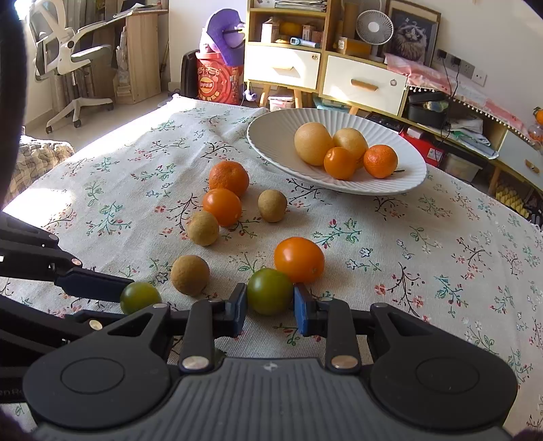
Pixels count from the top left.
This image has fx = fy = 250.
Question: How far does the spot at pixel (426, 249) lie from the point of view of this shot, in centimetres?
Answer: 20.5 centimetres

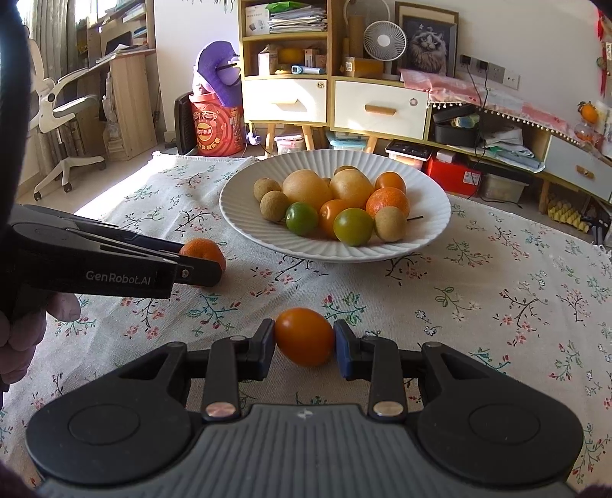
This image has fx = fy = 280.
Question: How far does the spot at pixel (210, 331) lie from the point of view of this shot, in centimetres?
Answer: 17.6 centimetres

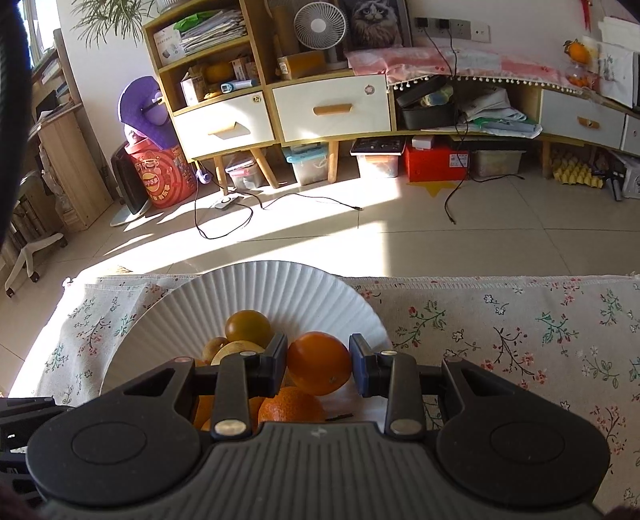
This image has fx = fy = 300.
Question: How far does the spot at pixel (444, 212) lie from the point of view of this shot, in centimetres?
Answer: 82.1 centimetres

